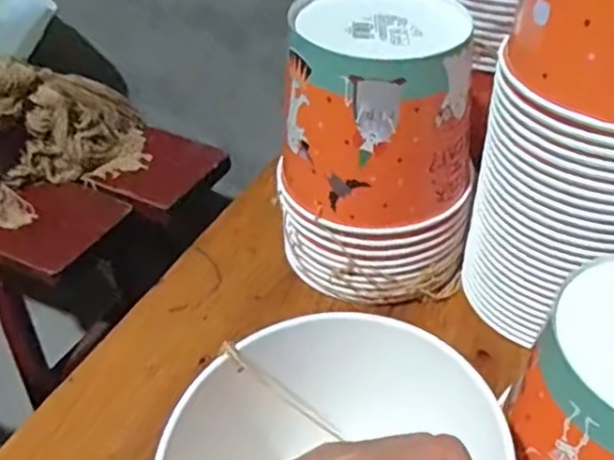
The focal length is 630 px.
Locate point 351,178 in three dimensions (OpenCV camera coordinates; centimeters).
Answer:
(3.2, -3.7, 45.1)

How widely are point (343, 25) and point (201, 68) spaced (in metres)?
0.742

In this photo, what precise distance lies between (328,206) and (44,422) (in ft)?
0.818

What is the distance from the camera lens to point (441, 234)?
49.7cm

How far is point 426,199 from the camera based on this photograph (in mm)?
467

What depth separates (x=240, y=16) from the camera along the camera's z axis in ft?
3.439

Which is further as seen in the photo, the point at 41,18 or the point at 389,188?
the point at 41,18

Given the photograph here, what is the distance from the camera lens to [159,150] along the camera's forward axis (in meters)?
1.045

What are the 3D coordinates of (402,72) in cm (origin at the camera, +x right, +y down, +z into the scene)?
(6.2, -10.2, 40.5)

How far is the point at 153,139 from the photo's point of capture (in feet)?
3.471

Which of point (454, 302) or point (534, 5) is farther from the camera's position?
point (454, 302)

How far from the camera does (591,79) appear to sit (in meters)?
0.337

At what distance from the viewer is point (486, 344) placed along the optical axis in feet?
1.611

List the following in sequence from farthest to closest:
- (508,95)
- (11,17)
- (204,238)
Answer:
(11,17)
(204,238)
(508,95)

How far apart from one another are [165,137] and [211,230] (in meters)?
0.478

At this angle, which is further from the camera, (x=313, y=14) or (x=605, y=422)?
(x=313, y=14)

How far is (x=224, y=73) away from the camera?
1.130 m

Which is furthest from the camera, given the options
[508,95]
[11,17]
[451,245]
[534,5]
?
[11,17]

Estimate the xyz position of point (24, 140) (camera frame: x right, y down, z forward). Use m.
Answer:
(-0.384, -0.123, 0.944)

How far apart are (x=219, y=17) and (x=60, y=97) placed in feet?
0.940

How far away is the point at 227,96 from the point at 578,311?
915mm

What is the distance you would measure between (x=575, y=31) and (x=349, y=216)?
8.14 inches

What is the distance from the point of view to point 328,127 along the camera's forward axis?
0.438m
